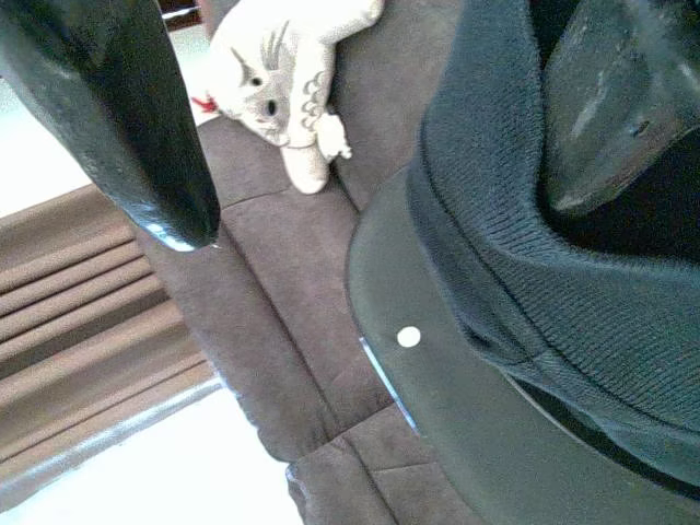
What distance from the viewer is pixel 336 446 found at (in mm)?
800

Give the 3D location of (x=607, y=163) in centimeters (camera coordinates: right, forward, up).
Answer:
(4.2, 7.2, 1.5)

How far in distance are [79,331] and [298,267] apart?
0.53m

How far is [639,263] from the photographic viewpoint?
0.09m

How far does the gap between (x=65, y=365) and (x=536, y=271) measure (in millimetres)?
1059

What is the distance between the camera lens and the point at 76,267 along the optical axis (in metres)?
1.00

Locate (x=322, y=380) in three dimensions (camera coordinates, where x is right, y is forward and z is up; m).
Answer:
(-0.051, 0.848, -0.236)

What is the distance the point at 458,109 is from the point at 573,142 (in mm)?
36

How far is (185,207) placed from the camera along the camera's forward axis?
0.08 m

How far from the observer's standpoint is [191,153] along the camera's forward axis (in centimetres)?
8.1

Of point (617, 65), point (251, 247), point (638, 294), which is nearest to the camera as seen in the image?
point (617, 65)

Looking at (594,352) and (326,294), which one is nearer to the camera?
(594,352)

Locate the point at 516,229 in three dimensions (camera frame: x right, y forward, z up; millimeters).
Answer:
(35, 91, 6)

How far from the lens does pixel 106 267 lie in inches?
39.76

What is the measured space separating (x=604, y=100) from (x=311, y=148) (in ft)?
2.74

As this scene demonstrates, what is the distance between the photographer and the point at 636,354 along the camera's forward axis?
0.329ft

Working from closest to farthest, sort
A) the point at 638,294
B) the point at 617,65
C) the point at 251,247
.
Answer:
the point at 617,65 → the point at 638,294 → the point at 251,247

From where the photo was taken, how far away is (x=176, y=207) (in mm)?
81

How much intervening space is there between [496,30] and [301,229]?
2.540 ft

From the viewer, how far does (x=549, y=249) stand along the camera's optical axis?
8.9 centimetres

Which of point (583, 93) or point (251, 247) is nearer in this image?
point (583, 93)

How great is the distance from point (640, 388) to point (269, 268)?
0.76m

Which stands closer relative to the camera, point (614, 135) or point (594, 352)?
point (614, 135)
